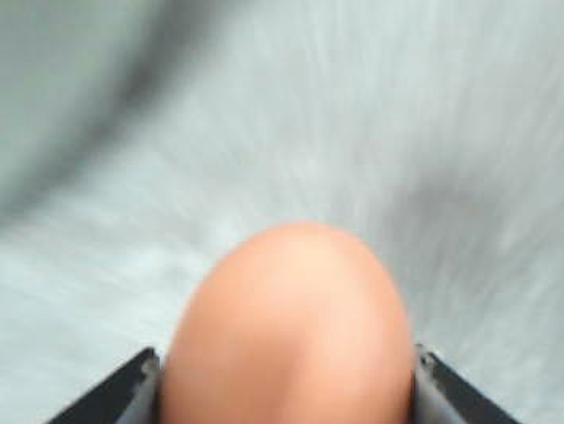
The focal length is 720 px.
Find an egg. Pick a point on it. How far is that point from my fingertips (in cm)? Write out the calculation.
Where the fingertips would meet: at (291, 365), depth ~ 13.4 cm
Egg: at (288, 372), depth ~ 10.7 cm
Ahead = object depth - fingertip depth = 10.7 - 13.4 = -2.7 cm
Right of the fingertips ~ 0.0 cm
Down from the fingertips ~ -0.4 cm
Total distance = sqrt(ahead**2 + right**2 + down**2) = sqrt((-2.7)**2 + 0.0**2 + (-0.4)**2) = 2.7 cm
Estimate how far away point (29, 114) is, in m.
0.178
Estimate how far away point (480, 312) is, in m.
0.198
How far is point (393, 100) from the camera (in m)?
0.204
